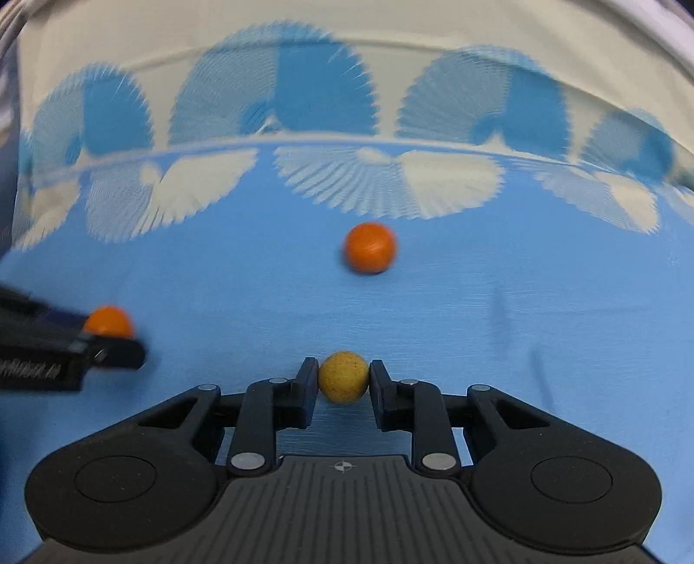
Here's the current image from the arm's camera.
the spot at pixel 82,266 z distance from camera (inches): 10.6
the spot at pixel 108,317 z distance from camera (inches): 6.3
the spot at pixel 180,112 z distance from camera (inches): 13.6
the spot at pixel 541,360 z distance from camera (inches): 7.0
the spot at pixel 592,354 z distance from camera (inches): 6.9
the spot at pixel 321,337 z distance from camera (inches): 8.0
